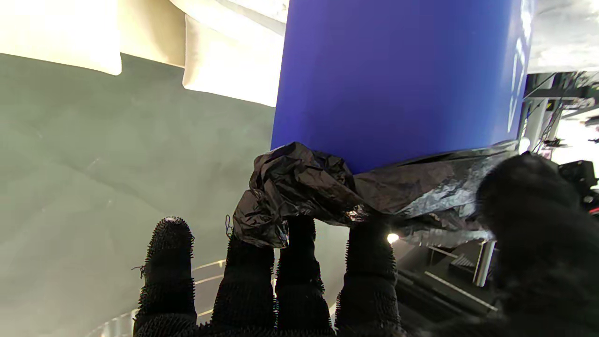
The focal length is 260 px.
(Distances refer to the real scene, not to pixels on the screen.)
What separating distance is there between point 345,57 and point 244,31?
1.947 ft

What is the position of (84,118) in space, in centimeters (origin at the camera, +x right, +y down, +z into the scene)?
(-35.4, -9.1, 43.0)

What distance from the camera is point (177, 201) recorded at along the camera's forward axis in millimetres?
591

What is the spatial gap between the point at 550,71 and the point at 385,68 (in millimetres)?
903

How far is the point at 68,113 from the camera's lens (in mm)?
413

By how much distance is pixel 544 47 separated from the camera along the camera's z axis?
52.4cm

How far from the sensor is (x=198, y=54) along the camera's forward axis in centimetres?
56.0

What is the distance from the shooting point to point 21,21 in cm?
35.6

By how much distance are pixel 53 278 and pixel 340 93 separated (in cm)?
57.5

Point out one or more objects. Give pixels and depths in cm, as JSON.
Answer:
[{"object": "blue wall", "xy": [398, 70], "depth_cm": 12.8}]

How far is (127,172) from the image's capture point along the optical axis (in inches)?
19.54

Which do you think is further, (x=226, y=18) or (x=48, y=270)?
(x=226, y=18)

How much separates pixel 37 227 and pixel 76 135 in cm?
16.0

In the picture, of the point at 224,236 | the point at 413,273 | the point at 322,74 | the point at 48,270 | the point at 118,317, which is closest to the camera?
the point at 322,74

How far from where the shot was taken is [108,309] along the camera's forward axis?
0.517 m

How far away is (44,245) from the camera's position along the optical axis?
0.416m

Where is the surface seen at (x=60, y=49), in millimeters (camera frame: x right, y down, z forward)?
(-361, -189, 389)

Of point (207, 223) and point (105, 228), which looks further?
point (207, 223)
